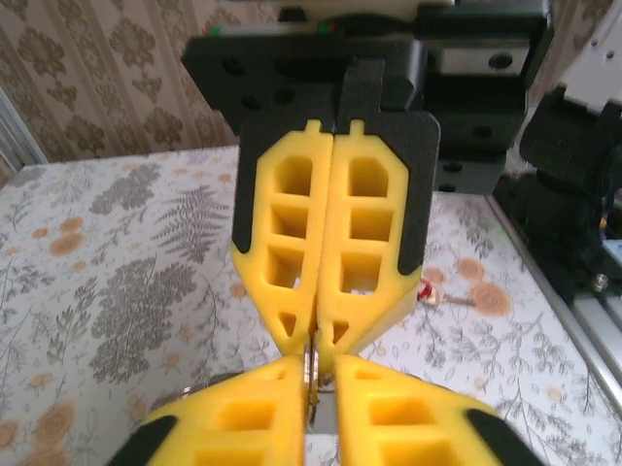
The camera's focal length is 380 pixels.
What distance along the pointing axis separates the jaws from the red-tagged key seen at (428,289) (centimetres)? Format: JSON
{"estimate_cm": 24}
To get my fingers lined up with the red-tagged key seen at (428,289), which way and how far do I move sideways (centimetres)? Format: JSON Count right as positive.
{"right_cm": 11}
